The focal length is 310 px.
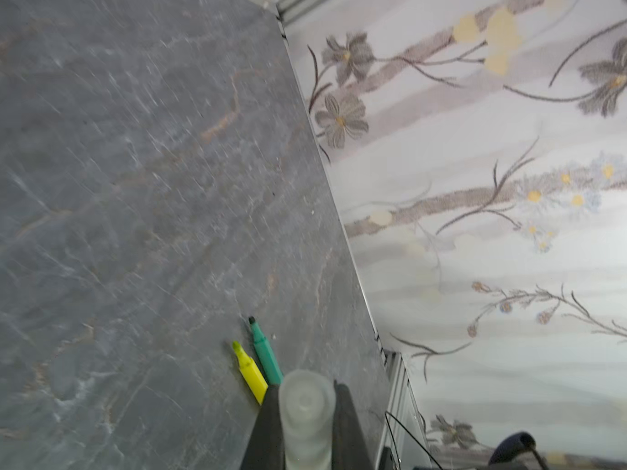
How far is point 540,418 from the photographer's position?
66.8 centimetres

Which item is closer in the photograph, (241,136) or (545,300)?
(241,136)

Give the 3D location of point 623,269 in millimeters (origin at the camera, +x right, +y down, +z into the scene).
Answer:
(517, 54, 520)

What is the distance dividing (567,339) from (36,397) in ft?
2.511

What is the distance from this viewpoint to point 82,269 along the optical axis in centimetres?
19.5

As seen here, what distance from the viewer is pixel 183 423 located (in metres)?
0.238

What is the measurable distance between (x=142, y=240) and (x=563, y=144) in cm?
60.5

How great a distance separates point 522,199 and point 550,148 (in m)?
0.085

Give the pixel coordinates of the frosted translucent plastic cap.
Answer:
(307, 421)

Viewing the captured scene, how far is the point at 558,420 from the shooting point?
655 mm

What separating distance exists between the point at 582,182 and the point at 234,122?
0.549m

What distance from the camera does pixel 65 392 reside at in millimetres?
178

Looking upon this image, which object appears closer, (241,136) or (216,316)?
(216,316)

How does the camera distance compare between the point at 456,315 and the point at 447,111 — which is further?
the point at 456,315

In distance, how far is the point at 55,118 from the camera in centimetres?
19.4

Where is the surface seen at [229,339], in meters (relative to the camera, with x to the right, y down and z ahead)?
(-0.079, 0.092, 0.293)

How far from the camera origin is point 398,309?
703 millimetres

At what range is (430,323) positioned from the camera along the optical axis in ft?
2.256
